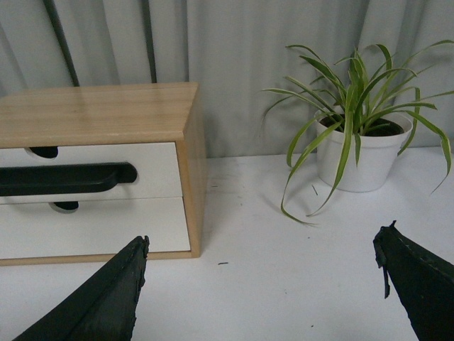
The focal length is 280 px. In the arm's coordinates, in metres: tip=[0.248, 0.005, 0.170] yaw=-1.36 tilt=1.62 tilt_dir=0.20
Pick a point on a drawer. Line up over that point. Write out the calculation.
Drawer: pixel (152, 160)
Spot straight below the gripper: below the picture
Error right in the picture ≈ -0.101 m
Error up in the picture ≈ 0.235 m
Picture right, in the arm's axes = (cos(yaw), sin(yaw)) = (cos(-1.36), sin(-1.36)) = (0.209, -0.978)
Picture up, in the arm's axes = (-sin(yaw), cos(yaw)) = (0.978, 0.209)
Move = error right · picture right + error up · picture up = -0.101 · (0.209, -0.978) + 0.235 · (0.978, 0.209) = (0.209, 0.148) m
Goal = tip + move = (0.248, 0.005) + (0.209, 0.148) = (0.457, 0.153) m
Distance to move = √(0.209² + 0.148²) = 0.256 m
Already lined up (within 0.02 m)? 0.256 ≥ 0.02, so no
